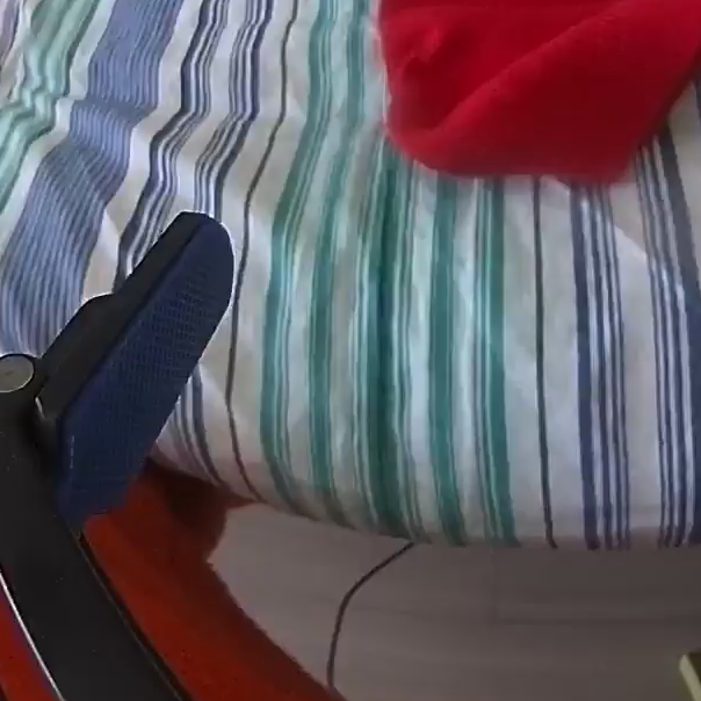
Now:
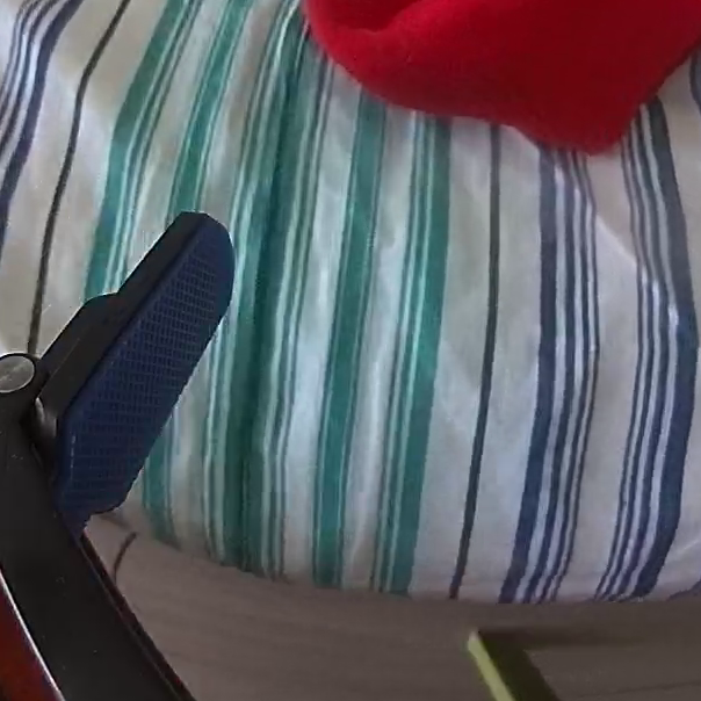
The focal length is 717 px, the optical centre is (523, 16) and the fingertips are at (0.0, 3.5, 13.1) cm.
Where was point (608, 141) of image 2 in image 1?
[618, 173]
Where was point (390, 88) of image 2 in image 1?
[449, 167]
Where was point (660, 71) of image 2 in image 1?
[654, 115]
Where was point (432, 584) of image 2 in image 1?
[532, 529]
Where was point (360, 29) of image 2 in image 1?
[423, 132]
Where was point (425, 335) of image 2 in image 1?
[494, 330]
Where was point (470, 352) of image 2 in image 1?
[526, 337]
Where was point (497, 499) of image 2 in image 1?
[562, 446]
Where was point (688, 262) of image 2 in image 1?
[693, 250]
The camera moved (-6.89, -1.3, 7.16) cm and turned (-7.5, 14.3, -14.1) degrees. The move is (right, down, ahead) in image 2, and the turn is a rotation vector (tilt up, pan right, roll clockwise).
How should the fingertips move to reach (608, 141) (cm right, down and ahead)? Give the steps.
In image 1: (618, 173)
Lens distortion: small
Without the rotation = (618, 173) rotated by (7.5, -14.3, 14.1) degrees = (410, 74)
Parallax in x = 410 − 608 = -198 px
Pixels from centre = 410 − 523 = -113 px
Depth = (focal length × move right − pixels from centre × move ahead) / parallax = (717 × (-6.89) − (-113) × 7.16) / (-198) = (-4940.13 − (-809.08)) / (-198) = -4131.05 / (-198) = 20.9 cm
Right of the camera = (x − centre x) × depth / focal length = (608 − 523) × 20.9 / 717 = 2.5 cm
Down from the camera = (y − centre y) × depth / focal length = (141 − 16) × 20.9 / 717 = 3.6 cm
From the fingertips = (right, down, depth) − fingertips = (2.5, 3.6, 20.9) − (0.0, 3.5, 13.1) = (2.5, 0.1, 7.8) cm
Between the fingers? no
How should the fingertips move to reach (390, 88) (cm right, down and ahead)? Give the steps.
In image 1: (449, 167)
Lens distortion: small
Without the rotation = (449, 167) rotated by (7.5, -14.3, 14.1) degrees = (238, 32)
Parallax in x = 238 − 390 = -152 px
Pixels from centre = 238 − 523 = -285 px
Depth = (focal length × move right − pixels from centre × move ahead) / parallax = (717 × (-6.89) − (-285) × 7.16) / (-152) = (-4940.13 − (-2040.6)) / (-152) = -2899.53 / (-152) = 19.1 cm
Right of the camera = (x − centre x) × depth / focal length = (390 − 523) × 19.1 / 717 = -3.5 cm
Down from the camera = (y − centre y) × depth / focal length = (88 − 16) × 19.1 / 717 = 1.9 cm
From the fingertips = (right, down, depth) − fingertips = (-3.5, 1.9, 19.1) − (0.0, 3.5, 13.1) = (-3.5, -1.6, 6.0) cm
Between the fingers? no
